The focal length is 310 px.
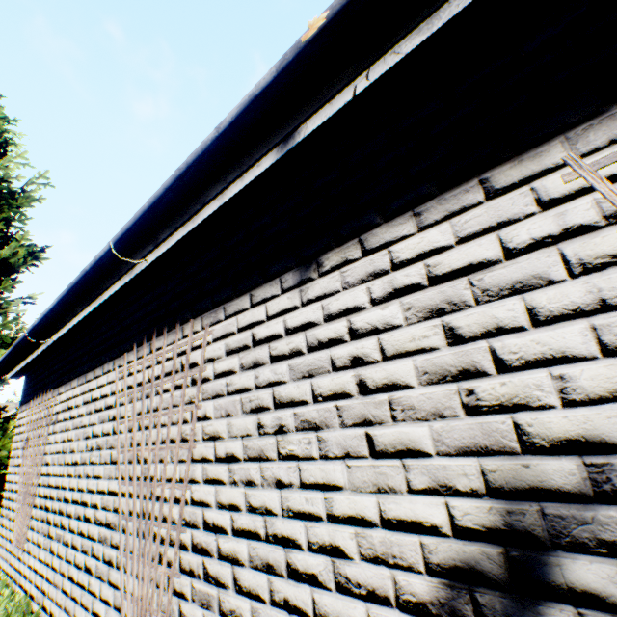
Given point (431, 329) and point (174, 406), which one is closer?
point (431, 329)

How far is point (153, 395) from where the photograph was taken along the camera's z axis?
2.35 meters

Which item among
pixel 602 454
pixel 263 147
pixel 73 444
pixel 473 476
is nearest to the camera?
pixel 602 454

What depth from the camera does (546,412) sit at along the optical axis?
0.89 metres

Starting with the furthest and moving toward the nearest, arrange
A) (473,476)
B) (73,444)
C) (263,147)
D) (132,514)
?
1. (73,444)
2. (132,514)
3. (263,147)
4. (473,476)

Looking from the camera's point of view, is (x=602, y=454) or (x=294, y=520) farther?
(x=294, y=520)

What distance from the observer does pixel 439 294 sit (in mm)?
1144

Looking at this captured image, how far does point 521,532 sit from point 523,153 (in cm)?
118

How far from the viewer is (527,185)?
102cm

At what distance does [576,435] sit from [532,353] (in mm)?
235

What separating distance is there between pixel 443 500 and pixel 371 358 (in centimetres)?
53

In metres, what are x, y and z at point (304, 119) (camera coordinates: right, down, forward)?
(-0.02, -0.90, 1.46)

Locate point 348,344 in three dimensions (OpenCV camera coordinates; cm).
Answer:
(18, 16, 135)

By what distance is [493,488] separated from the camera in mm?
936

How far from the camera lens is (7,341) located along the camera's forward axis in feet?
27.2

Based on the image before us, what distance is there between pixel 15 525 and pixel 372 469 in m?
5.54

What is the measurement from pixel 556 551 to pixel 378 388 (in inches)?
25.6

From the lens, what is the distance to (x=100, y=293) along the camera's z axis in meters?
2.91

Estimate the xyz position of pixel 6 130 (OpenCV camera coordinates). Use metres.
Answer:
(-10.35, -6.09, 10.56)

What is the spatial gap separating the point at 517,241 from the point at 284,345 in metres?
1.08

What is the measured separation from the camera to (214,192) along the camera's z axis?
1828mm

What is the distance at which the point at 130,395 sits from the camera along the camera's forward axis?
8.69 ft
